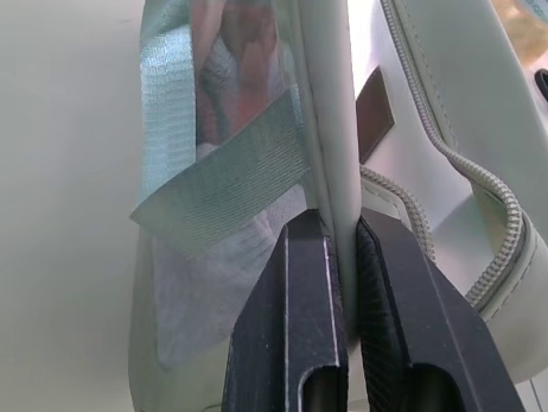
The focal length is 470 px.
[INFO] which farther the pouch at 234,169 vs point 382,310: The pouch at 234,169
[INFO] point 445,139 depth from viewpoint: 11.8 cm
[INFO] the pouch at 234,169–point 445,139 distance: 5.4 cm
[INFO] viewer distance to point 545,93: 45.9 cm
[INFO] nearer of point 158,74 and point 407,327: Point 407,327
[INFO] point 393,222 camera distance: 8.0 cm
